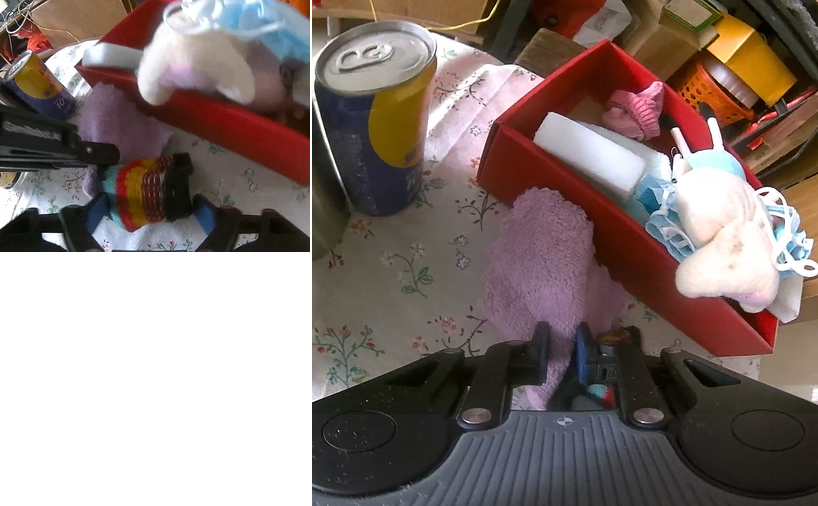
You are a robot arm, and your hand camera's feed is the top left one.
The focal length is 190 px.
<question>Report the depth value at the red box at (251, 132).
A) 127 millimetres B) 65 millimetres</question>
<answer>A</answer>
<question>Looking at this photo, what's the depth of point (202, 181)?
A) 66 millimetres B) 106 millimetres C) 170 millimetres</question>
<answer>C</answer>
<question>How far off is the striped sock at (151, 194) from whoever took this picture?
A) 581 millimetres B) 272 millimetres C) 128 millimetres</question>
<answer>C</answer>
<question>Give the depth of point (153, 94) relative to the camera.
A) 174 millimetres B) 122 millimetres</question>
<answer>B</answer>
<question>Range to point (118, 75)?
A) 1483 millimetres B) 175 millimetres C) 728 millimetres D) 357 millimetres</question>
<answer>B</answer>
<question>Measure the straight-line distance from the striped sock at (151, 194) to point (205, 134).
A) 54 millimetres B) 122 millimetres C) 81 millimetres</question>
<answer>C</answer>
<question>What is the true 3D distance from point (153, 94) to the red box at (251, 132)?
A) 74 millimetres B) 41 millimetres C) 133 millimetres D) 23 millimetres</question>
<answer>A</answer>
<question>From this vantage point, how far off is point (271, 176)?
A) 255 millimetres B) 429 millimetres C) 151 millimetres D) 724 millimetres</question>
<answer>C</answer>
